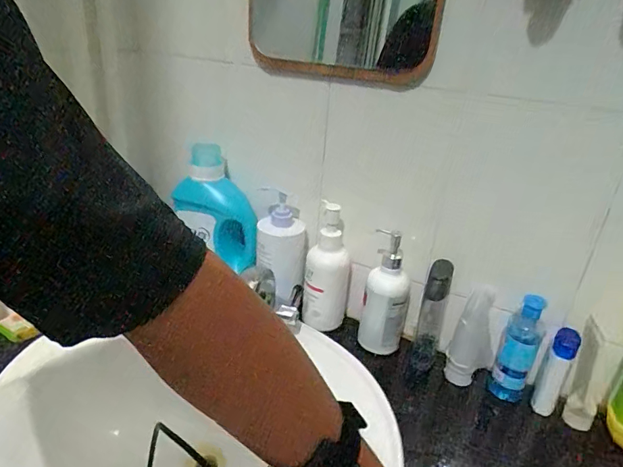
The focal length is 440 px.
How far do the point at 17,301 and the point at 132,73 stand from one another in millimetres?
583

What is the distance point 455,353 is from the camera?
24.71 inches

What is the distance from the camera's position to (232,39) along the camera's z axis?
727 millimetres

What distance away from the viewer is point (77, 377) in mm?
631

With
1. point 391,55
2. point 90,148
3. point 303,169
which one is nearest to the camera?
point 90,148

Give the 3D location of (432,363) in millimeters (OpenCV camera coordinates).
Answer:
(188, 203, 681)

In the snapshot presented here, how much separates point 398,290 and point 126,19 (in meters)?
0.642

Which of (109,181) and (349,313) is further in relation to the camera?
(349,313)

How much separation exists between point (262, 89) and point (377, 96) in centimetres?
21.7

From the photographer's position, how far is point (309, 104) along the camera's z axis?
2.285 feet

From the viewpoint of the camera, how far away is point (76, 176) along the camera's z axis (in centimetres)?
27.8

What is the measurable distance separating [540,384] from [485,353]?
0.275ft

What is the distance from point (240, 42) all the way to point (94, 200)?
0.530 meters

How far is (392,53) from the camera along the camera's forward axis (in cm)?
49.1

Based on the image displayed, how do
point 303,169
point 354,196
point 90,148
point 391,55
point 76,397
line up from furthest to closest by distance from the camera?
point 354,196, point 303,169, point 76,397, point 391,55, point 90,148

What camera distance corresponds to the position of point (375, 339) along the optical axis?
0.701 m

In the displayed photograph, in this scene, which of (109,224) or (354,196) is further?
(354,196)

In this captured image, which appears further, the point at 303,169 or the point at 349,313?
the point at 303,169

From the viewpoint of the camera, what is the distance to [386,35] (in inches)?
18.14

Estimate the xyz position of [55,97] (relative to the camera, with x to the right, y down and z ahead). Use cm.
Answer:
(-15.2, -8.1, 25.9)

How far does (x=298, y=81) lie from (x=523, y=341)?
1.636ft

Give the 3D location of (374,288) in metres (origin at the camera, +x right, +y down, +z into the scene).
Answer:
(0.097, 0.084, 0.668)

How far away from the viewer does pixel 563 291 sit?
589 millimetres
